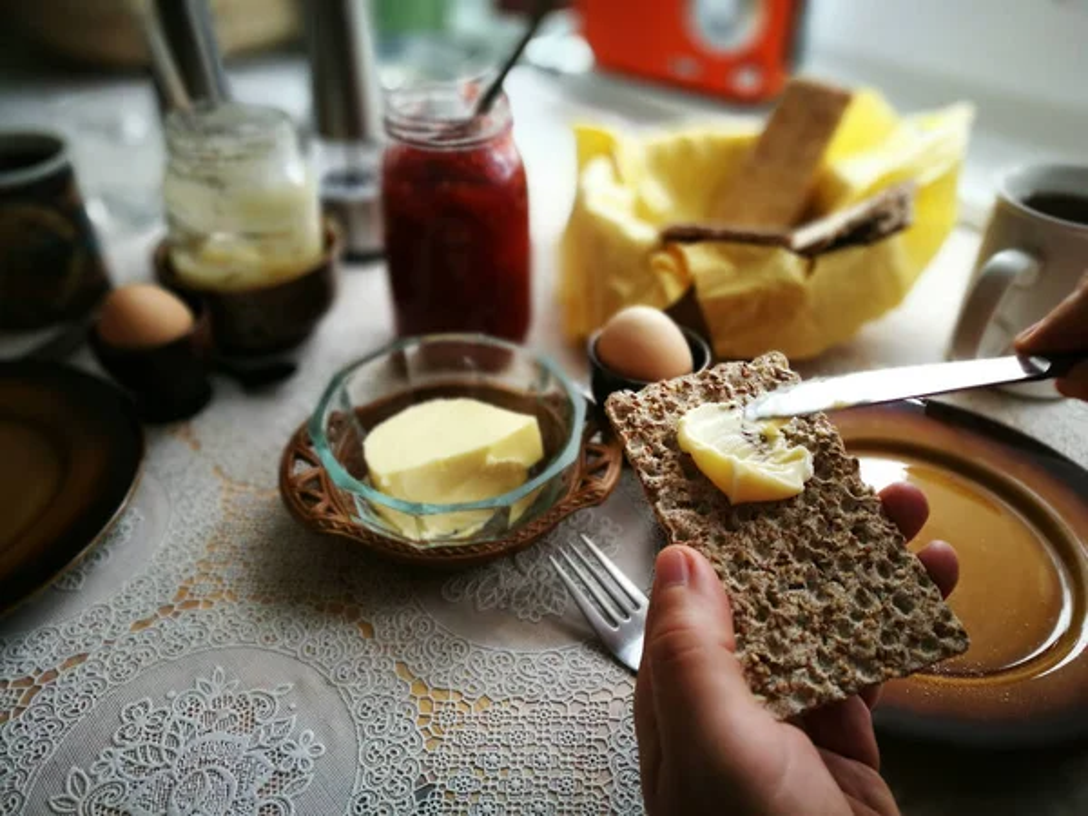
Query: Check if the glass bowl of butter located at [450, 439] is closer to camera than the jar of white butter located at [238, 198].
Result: yes
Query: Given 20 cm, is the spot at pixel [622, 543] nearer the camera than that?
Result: no
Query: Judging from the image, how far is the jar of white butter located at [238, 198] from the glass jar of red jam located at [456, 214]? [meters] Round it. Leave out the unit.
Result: 0.11
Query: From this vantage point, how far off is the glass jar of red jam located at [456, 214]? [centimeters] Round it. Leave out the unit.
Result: 51
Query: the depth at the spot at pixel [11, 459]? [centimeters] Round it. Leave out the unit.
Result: 47
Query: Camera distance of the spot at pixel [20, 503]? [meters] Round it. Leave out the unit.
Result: 0.45
